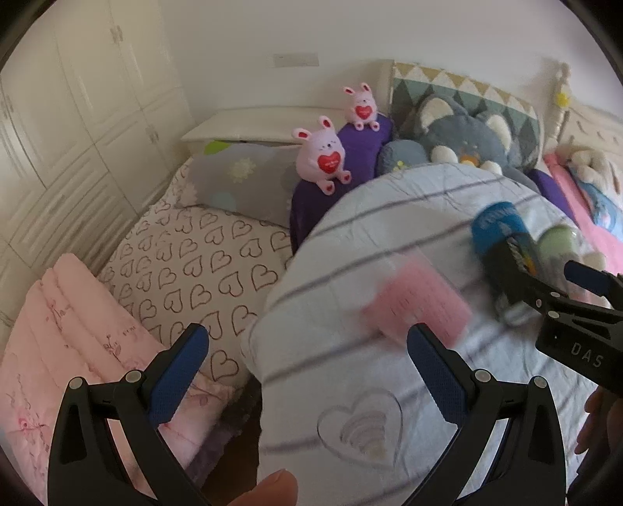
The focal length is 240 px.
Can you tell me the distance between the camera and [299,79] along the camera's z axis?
1000 mm

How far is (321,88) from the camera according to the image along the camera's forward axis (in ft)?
3.289

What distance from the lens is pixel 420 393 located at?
147 millimetres

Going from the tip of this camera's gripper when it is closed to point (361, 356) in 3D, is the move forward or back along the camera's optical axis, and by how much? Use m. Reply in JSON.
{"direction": "forward", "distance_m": 0.041}

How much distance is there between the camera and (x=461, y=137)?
59.9cm

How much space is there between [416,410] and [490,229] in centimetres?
17.5

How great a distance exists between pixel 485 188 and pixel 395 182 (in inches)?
6.04

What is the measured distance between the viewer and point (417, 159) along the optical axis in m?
0.656

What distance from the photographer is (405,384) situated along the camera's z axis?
0.153 meters

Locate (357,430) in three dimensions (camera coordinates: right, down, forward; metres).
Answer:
(0.036, 0.125, 0.137)

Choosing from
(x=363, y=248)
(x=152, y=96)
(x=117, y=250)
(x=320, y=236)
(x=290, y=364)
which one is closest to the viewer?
(x=290, y=364)

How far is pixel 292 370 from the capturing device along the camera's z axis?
0.171 meters

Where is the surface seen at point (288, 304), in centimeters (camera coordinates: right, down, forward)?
(-1.6, 4.2, 21.0)

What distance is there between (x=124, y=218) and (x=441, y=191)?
5.595 ft

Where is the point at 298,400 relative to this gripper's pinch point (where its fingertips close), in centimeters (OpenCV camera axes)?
(-0.7, 7.3, 2.6)

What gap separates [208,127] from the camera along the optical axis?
1.174 m

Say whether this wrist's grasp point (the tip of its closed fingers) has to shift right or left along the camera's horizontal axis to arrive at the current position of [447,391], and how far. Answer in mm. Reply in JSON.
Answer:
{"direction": "right", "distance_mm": 51}

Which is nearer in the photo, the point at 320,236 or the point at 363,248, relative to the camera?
the point at 363,248

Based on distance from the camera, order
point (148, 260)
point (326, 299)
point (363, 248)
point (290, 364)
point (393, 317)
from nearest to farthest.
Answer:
point (393, 317) < point (290, 364) < point (326, 299) < point (363, 248) < point (148, 260)

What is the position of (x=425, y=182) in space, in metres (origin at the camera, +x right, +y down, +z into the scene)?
(0.163, -0.102, 0.290)

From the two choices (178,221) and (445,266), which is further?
(178,221)

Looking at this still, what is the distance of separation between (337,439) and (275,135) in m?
1.065

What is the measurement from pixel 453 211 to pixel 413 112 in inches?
27.18

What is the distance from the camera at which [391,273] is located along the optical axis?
0.213 m

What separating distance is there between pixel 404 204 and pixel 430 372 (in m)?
0.227

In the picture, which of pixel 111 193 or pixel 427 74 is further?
pixel 111 193

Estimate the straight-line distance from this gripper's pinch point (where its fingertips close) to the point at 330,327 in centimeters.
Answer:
6.6
